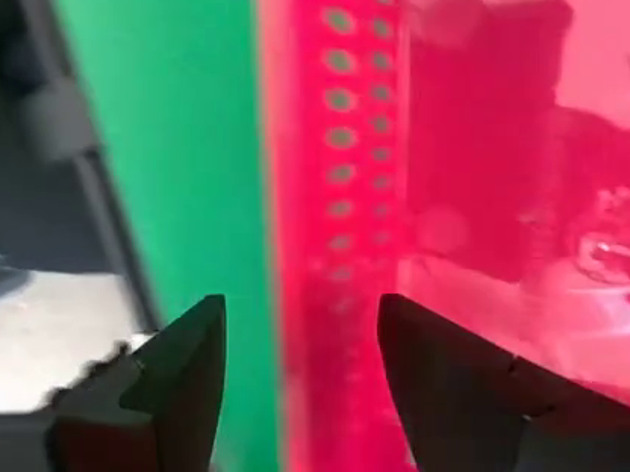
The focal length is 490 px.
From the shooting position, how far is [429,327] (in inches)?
3.51

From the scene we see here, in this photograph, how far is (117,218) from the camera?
0.186 meters

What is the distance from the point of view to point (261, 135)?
154mm

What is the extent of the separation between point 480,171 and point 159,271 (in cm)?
12.0

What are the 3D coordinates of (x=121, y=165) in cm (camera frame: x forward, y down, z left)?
(17.6, -2.7, 7.3)

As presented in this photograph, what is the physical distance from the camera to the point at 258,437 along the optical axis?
19.5cm

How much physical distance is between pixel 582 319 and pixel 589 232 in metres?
0.025

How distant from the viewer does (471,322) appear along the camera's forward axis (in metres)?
0.150

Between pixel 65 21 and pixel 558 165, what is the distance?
16.5 cm

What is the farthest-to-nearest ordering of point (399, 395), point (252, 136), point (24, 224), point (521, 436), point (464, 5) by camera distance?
point (24, 224) > point (252, 136) > point (464, 5) > point (399, 395) > point (521, 436)

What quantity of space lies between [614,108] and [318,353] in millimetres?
90

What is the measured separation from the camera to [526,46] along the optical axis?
12.5 cm

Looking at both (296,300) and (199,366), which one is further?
(296,300)

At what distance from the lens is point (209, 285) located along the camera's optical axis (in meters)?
0.179

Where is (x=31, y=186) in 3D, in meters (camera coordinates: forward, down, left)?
(0.450, -0.049, 0.280)

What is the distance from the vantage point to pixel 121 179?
0.584 ft

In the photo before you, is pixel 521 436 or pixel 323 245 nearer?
pixel 521 436

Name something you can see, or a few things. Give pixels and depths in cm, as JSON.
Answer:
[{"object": "red basket", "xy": [482, 182], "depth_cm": 13.8}]
